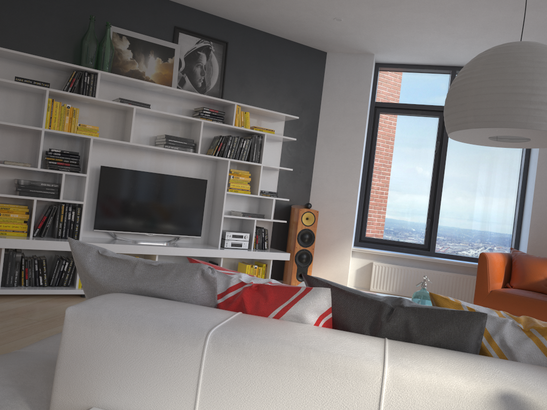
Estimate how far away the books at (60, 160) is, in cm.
431.6
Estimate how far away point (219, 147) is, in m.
5.032
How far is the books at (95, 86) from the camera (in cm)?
439.7
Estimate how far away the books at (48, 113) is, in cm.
421.9
